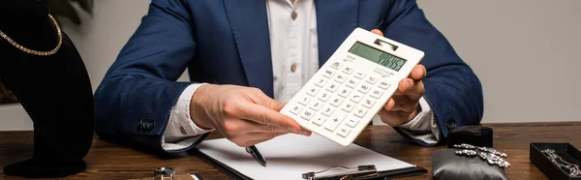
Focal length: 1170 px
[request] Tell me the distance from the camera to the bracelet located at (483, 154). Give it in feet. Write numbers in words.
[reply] five feet
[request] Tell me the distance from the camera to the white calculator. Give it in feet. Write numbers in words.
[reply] five feet
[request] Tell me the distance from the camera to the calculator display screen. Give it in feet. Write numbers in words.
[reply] five feet
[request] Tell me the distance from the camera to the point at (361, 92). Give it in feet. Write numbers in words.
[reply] five feet
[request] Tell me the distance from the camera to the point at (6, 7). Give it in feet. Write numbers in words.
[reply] five feet
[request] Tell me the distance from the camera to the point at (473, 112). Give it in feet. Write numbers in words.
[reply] six feet
